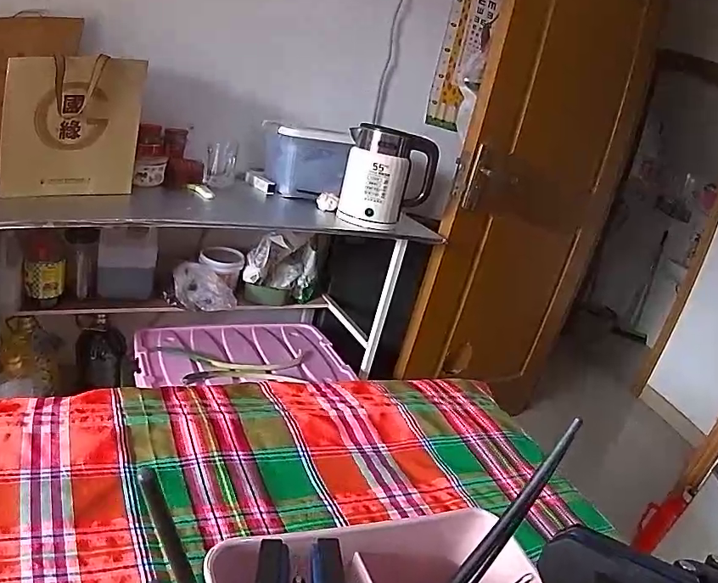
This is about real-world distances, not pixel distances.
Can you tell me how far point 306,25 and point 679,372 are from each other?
8.231 ft

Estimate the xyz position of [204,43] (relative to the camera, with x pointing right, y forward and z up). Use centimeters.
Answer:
(-39.0, 128.1, 70.5)

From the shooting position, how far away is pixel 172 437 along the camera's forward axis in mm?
424

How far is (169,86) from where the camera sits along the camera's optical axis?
1.28m

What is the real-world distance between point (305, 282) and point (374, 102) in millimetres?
622

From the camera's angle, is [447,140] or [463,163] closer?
[463,163]

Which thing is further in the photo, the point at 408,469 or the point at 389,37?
the point at 389,37

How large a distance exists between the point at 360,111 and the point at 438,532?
151.6 cm

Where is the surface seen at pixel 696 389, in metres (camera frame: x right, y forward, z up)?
(1.872, 2.411, -0.412)

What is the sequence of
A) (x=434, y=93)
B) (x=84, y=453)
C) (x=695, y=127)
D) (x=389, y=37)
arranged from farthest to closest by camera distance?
(x=695, y=127) → (x=434, y=93) → (x=389, y=37) → (x=84, y=453)

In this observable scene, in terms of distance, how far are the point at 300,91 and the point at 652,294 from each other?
10.818 feet

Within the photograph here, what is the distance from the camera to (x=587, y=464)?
6.195 ft

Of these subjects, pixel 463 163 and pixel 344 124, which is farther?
pixel 344 124

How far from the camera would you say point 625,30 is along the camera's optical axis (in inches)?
55.25

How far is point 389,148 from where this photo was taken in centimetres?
117.6

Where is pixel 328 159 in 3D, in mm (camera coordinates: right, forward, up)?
(-74, 1346, 352)

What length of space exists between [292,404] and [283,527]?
0.555ft

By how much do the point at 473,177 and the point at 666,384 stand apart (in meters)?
2.08

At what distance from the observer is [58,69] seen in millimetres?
894

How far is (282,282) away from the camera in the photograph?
152.0cm

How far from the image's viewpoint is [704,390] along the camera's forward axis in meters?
2.36

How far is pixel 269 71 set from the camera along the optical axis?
1.40 metres

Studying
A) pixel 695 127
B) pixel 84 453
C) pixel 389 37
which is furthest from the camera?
pixel 695 127
